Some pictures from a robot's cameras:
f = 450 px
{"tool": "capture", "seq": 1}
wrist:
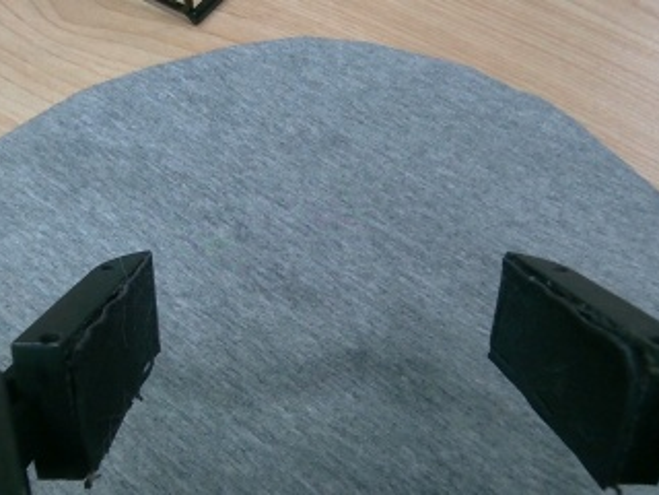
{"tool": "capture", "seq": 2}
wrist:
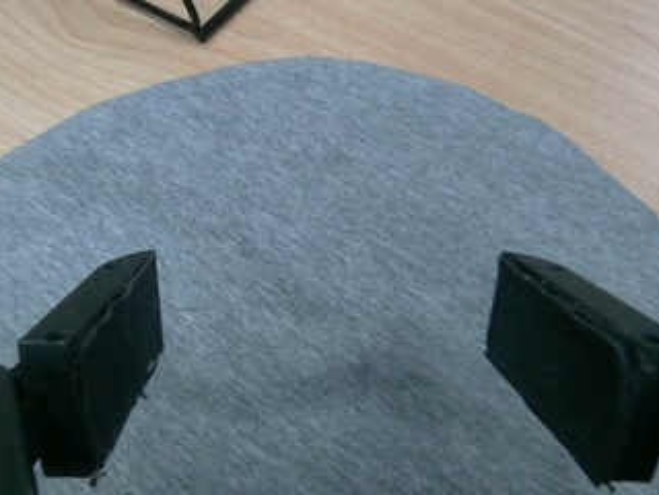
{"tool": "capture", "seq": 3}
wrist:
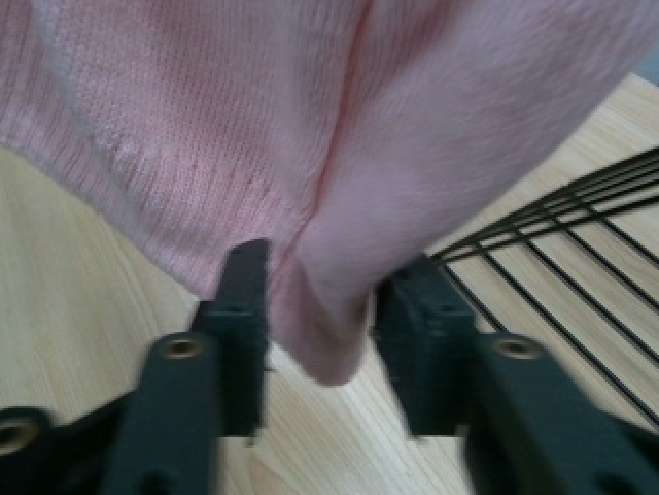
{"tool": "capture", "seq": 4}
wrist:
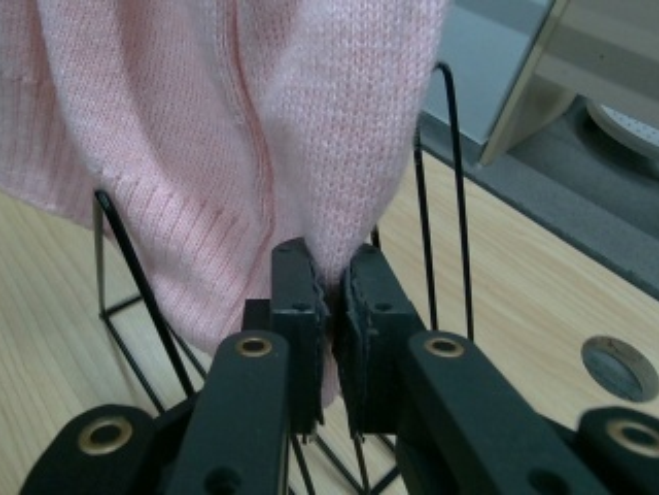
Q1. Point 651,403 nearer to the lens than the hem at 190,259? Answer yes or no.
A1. No

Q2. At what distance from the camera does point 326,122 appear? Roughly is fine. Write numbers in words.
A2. Nine centimetres

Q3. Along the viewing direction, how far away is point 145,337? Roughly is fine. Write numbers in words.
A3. Twenty-eight centimetres

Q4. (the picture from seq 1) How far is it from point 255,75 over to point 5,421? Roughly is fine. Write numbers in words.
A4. Fourteen centimetres

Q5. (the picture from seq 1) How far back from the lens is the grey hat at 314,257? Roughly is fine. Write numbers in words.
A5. Thirteen centimetres

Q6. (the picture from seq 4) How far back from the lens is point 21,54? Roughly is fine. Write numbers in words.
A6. Twelve centimetres

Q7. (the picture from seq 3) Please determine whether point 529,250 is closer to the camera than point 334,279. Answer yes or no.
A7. No

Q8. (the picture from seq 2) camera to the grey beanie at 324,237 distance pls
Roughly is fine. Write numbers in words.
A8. Fourteen centimetres

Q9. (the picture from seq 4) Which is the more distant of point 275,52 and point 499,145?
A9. Point 499,145

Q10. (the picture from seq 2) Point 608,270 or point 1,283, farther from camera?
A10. Point 608,270

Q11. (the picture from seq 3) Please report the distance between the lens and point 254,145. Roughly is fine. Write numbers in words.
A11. Twelve centimetres

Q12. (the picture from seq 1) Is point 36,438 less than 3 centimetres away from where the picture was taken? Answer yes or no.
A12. No

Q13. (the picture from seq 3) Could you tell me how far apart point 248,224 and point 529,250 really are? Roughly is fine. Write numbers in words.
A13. Twenty-four centimetres

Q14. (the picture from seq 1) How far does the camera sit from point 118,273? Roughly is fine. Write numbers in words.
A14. Eight centimetres

